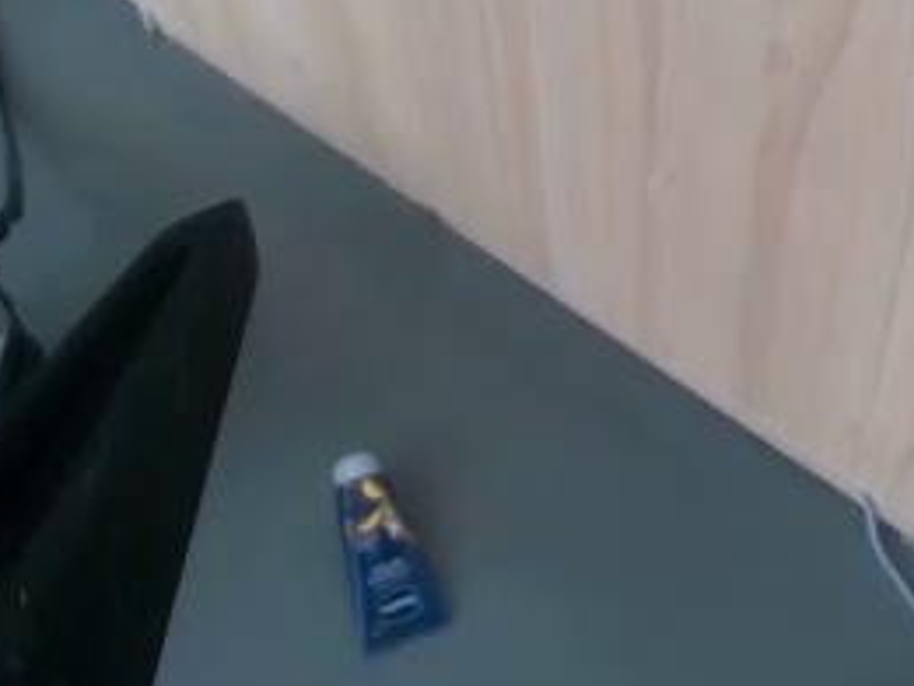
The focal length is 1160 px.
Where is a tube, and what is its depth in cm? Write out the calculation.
Position in the image: (390, 558)
Edges: (348, 455), (408, 638)
Size in the image = sqrt((408 - 348)**2 + (638 - 455)**2) = 193 px
Actual size ~ 18.3 cm
Depth = focal length * actual size / size in the image = 1160 * 18.3 / 193 = 110.0 cm
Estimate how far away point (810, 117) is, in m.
0.80
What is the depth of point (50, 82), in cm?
150.1
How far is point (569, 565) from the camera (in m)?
1.10
